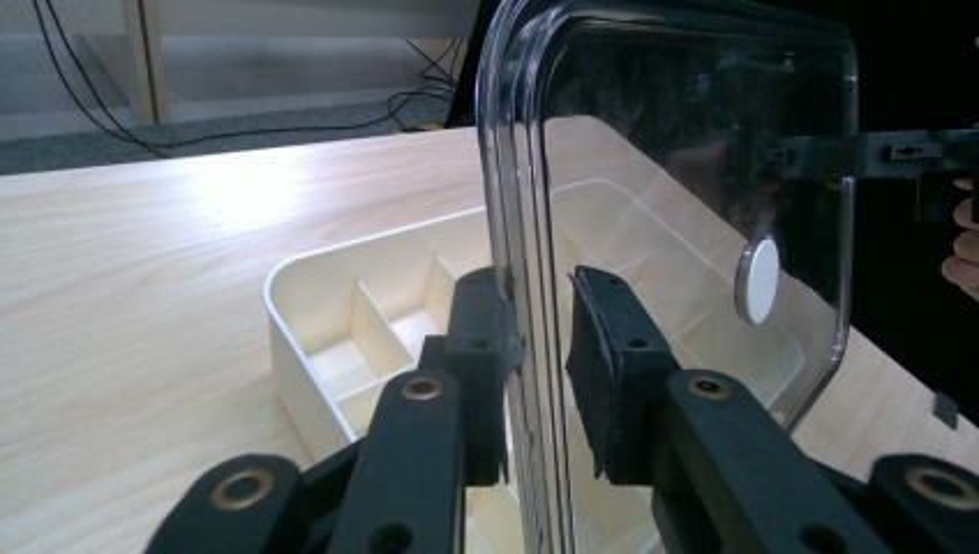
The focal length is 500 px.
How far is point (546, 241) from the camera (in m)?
0.094
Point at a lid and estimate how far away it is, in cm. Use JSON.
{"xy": [682, 174], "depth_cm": 21.2}
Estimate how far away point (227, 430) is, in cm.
25.5
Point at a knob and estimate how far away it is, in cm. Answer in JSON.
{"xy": [758, 280], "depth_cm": 27.7}
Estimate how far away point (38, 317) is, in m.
0.262
